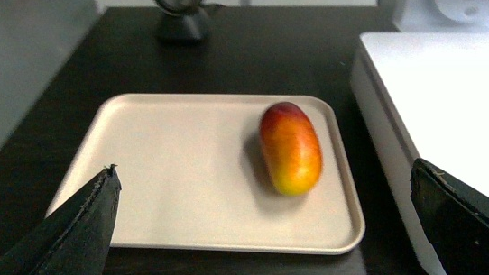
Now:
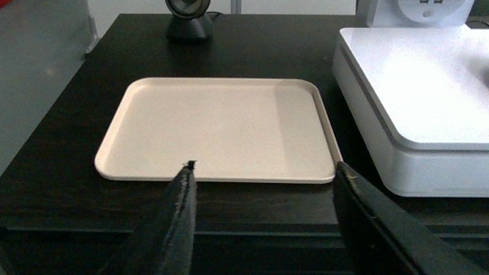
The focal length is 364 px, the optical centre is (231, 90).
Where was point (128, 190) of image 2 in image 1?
hidden
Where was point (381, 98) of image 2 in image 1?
[417, 146]
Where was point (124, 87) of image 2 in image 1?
[97, 105]
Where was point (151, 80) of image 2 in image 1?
[129, 97]
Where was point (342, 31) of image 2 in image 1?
[363, 37]
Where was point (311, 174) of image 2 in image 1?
[322, 240]
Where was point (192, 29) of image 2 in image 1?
[185, 28]
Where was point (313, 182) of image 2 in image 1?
[324, 253]
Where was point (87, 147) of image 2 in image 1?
[45, 191]
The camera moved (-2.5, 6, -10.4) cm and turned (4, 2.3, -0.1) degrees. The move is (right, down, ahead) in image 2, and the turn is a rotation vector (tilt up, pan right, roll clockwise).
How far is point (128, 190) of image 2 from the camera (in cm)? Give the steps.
Match in image 1: hidden, so can't triangulate
Depth by eye: about 41.5 cm
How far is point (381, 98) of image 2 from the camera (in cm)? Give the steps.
Match in image 1: (417, 146)
Lens distortion: small
Corrected for the turn = (417, 146) rotated by (-4, -2.3, 0.1) degrees = (401, 171)
Disparity in y = 171 - 98 = 73 px
Pixels from centre = 171 - 90 = 81 px
Depth = (focal length * move down - pixels from centre * move ahead) / disparity = (364 * 6 - 81 * (-10.4)) / 73 = (2184 - (-842.4)) / 73 = 3026.4 / 73 = 41.5 cm
